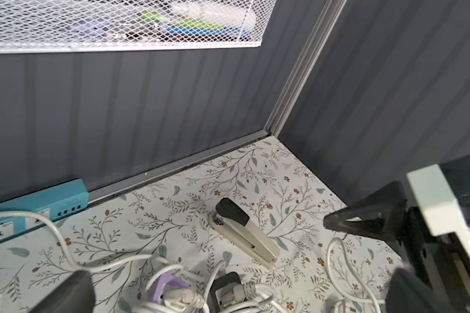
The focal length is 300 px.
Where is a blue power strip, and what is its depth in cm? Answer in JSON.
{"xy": [63, 199], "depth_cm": 48.8}
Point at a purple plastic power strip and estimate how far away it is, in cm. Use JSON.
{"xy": [166, 280], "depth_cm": 42.3}
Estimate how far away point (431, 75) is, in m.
0.641
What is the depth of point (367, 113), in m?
0.749
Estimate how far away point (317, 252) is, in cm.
63.5
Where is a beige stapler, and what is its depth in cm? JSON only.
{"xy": [231, 222], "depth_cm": 56.2}
